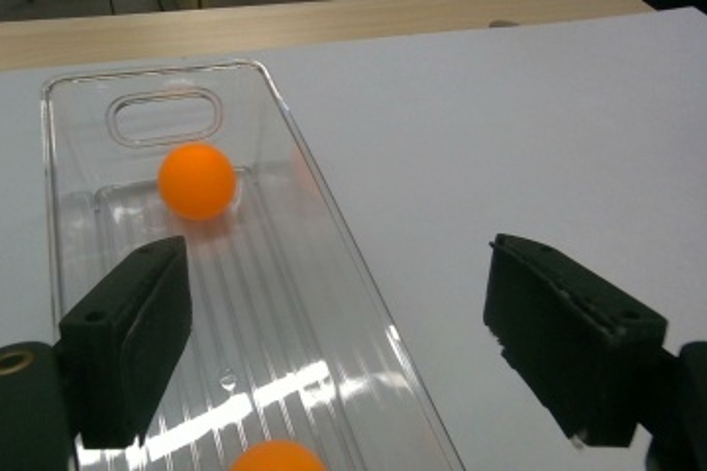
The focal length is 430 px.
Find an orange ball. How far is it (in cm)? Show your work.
Position in the image: (197, 175)
Edges: (169, 154), (225, 209)
Span in the image = sqrt((225 - 169)**2 + (209 - 154)**2) = 78 px
Real span ~ 4.0 cm
Depth = focal length * real span / span in the image = 430 * 4.0 / 78 = 22.1 cm
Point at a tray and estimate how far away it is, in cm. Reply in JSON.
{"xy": [295, 371], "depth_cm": 20.2}
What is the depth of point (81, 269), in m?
0.213
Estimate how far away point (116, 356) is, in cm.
6.5
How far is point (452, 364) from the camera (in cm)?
21.5
